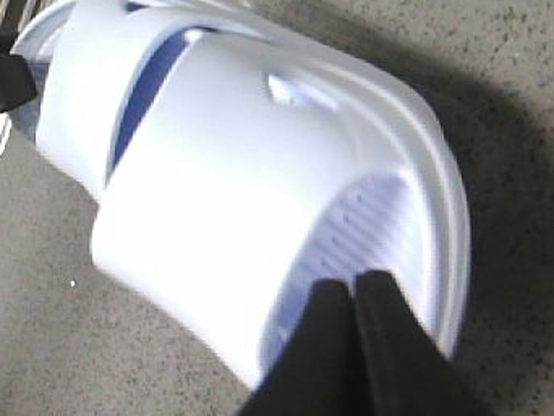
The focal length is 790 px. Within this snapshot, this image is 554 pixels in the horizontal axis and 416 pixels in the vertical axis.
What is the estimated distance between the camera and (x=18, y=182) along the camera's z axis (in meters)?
0.78

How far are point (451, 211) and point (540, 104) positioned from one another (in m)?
0.06

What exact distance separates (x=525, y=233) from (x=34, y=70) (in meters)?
0.25

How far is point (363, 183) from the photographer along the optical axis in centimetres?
23.0

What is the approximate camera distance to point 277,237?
0.23m

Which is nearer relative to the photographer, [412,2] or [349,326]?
[349,326]

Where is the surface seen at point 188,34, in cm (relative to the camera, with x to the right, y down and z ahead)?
(-3.4, -6.6, 30.0)

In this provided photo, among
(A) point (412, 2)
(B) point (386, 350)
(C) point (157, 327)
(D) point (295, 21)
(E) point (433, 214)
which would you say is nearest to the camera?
(B) point (386, 350)

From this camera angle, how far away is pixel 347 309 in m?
0.10

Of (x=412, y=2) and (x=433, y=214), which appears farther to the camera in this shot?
(x=412, y=2)

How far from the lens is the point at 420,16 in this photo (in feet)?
1.06

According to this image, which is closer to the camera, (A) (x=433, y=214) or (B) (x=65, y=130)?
(A) (x=433, y=214)

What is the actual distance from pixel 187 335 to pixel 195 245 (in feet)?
0.58

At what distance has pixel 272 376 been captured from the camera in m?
0.09

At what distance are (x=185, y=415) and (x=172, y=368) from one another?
31 millimetres

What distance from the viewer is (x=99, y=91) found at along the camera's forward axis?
318 mm

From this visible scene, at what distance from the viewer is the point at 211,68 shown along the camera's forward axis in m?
0.27

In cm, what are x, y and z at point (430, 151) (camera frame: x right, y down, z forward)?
(4.6, -1.7, 23.5)

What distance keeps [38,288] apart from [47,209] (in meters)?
0.07

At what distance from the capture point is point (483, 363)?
0.25m

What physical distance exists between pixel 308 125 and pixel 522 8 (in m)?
0.10

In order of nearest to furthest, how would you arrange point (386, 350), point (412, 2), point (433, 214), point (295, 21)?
point (386, 350), point (433, 214), point (412, 2), point (295, 21)

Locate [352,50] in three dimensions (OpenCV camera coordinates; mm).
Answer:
(34, -72, 359)
